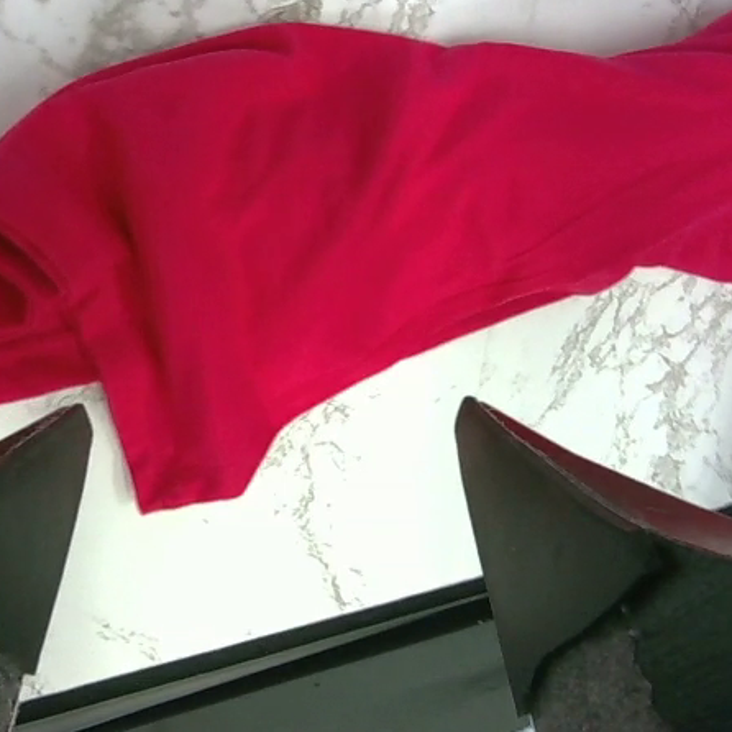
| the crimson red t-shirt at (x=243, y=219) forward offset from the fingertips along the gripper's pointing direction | 9.6 centimetres |
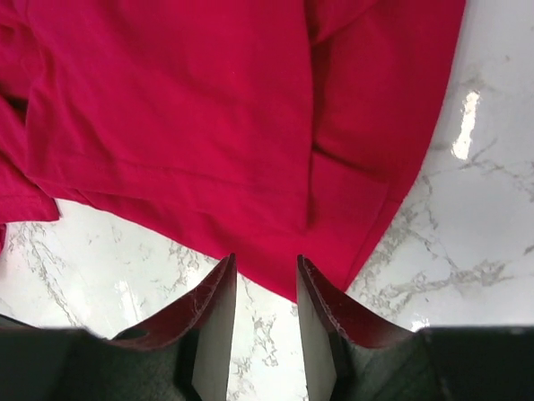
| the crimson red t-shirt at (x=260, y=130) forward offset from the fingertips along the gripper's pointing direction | 5.5 centimetres |
